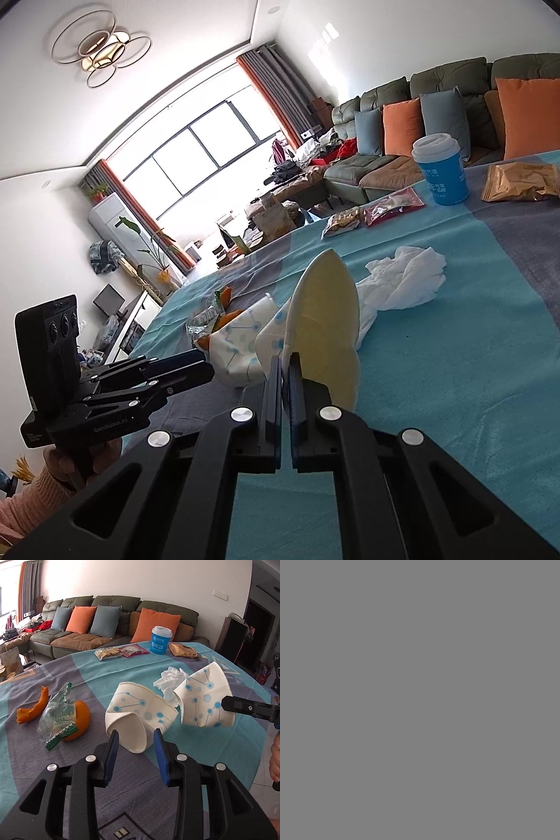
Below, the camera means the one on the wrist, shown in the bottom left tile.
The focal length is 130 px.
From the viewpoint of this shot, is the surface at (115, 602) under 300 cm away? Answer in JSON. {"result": true}
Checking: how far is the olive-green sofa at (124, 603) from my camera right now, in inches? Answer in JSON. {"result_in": 50.4}
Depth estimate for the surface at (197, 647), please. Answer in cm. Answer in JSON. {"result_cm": 52.4}
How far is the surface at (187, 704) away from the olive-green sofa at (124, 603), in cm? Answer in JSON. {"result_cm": 163.0}
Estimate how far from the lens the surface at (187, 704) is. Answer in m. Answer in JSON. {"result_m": 0.163}
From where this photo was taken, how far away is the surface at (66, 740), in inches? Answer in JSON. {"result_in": 5.6}
